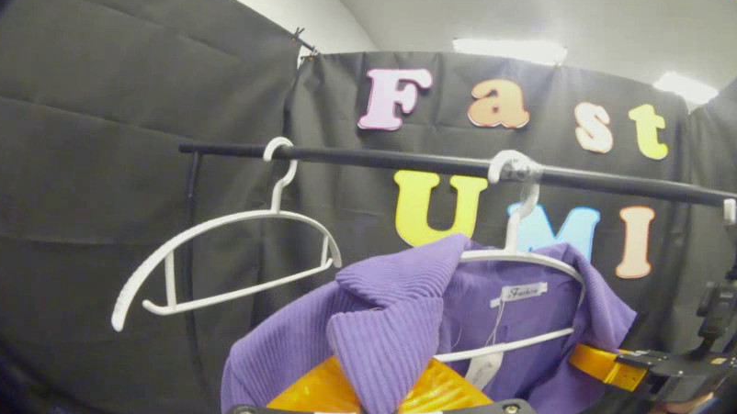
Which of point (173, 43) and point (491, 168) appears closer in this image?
point (491, 168)

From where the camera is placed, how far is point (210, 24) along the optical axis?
79.9 centimetres

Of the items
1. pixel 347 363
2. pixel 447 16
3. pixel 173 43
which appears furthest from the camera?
pixel 447 16

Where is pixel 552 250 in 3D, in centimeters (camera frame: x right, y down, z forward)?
(18.6, 5.2, 25.2)

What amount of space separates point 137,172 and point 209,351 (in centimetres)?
72.6

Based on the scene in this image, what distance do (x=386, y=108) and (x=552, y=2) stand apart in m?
2.142

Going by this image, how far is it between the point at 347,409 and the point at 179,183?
3.135 feet

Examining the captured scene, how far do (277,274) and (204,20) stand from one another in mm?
1158

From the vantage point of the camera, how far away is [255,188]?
107.8cm

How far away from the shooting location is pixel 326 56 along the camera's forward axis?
4.067ft

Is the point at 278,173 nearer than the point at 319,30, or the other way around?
the point at 278,173

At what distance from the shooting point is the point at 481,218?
0.936 m

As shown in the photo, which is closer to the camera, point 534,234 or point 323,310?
point 323,310

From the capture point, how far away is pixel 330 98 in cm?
119.2

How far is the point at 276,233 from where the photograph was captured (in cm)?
106.6

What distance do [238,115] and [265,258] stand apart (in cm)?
63.9

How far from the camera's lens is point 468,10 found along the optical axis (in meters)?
2.007

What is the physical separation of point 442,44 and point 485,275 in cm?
329.8

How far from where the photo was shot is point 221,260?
36.49 inches

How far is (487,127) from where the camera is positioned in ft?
3.194

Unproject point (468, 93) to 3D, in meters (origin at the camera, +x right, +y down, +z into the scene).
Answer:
(0.391, -0.500, 1.017)

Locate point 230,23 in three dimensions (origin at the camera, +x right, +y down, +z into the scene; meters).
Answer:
(-0.579, -0.852, 0.885)

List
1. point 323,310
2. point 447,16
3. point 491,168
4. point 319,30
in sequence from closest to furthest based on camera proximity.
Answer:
point 323,310 < point 491,168 < point 319,30 < point 447,16
